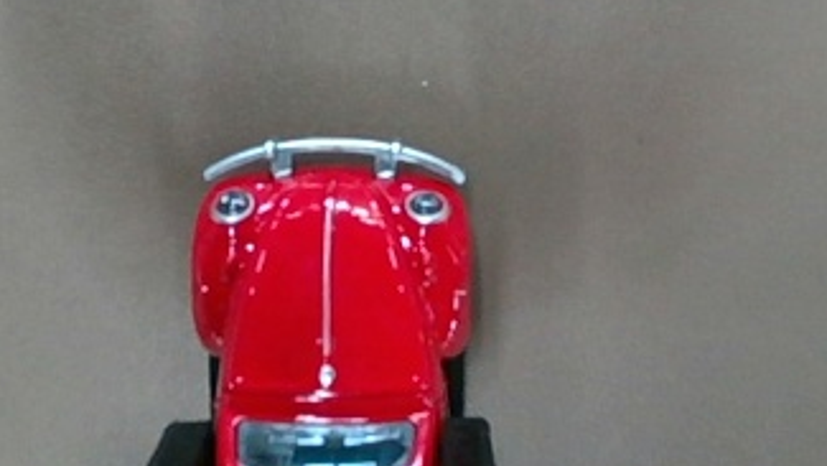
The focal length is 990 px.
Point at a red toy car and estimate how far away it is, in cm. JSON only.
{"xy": [334, 258], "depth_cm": 15.1}
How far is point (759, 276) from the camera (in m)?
0.177
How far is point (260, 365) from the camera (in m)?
0.146
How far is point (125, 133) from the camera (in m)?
0.173
